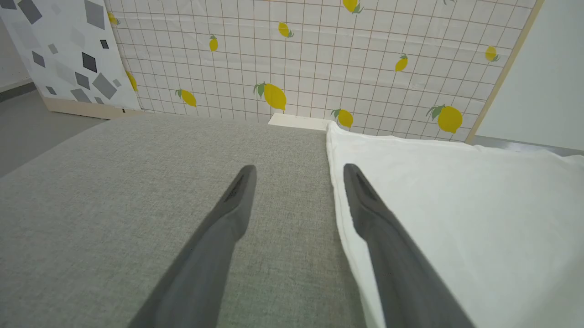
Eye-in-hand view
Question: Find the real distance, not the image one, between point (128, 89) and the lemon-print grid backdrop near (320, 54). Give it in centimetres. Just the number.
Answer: 78

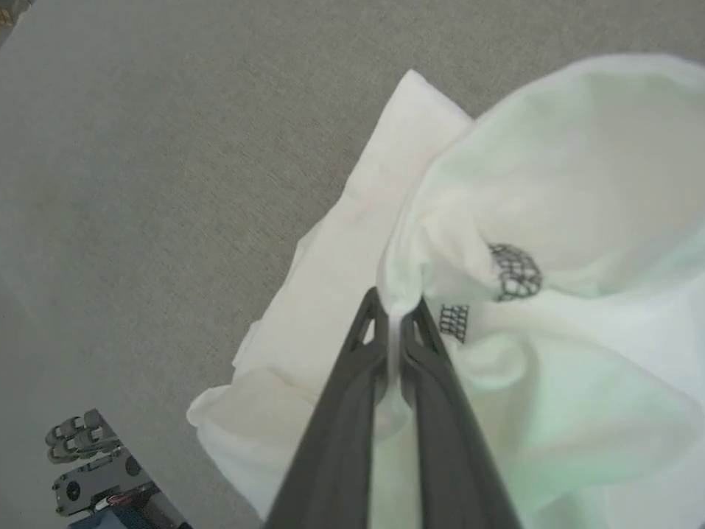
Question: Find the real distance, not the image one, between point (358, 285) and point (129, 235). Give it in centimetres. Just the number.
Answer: 16

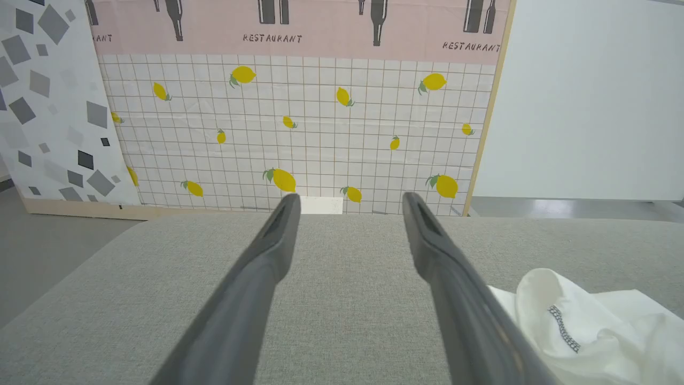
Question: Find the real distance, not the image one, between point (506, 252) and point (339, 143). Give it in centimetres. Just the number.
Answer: 65

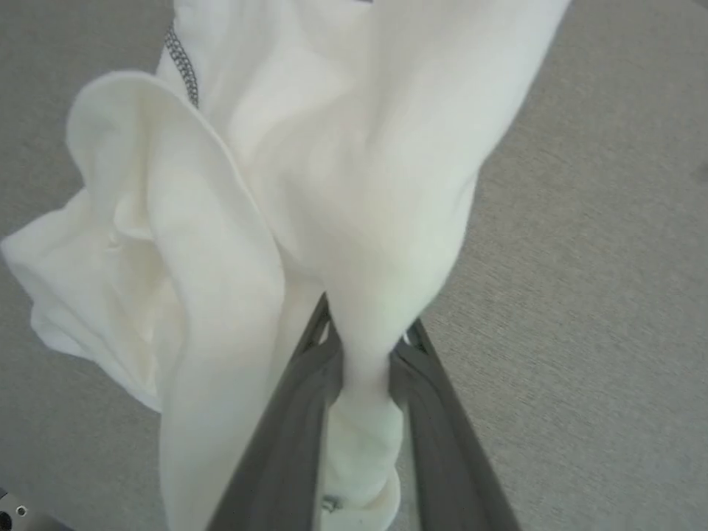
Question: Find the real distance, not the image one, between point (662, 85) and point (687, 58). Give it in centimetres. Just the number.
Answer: 3

